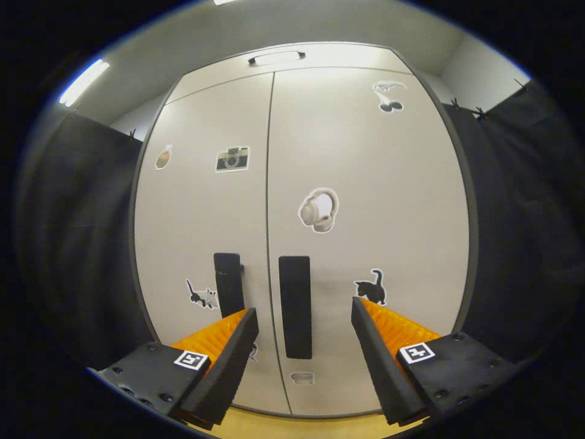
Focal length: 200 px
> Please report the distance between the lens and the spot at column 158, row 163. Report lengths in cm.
28.7
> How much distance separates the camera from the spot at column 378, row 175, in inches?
8.8
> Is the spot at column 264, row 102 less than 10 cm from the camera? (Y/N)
N
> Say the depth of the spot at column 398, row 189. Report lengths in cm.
21.8
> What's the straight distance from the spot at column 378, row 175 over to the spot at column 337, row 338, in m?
0.252
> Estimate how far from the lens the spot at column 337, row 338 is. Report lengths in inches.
8.4
